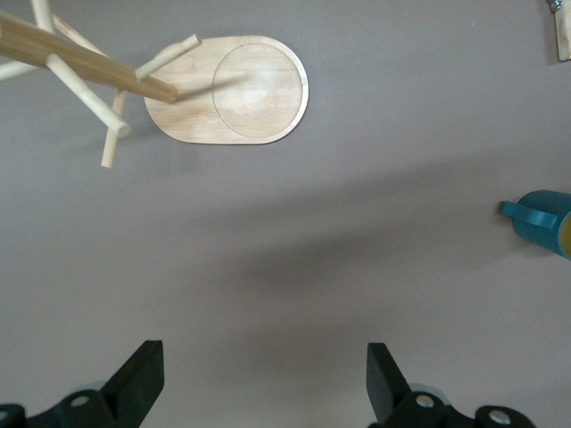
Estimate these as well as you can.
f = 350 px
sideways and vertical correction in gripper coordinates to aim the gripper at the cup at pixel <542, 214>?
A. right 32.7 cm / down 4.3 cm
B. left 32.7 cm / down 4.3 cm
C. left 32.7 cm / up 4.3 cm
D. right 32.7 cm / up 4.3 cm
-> D. right 32.7 cm / up 4.3 cm
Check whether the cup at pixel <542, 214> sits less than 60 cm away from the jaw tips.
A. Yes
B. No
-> A. Yes
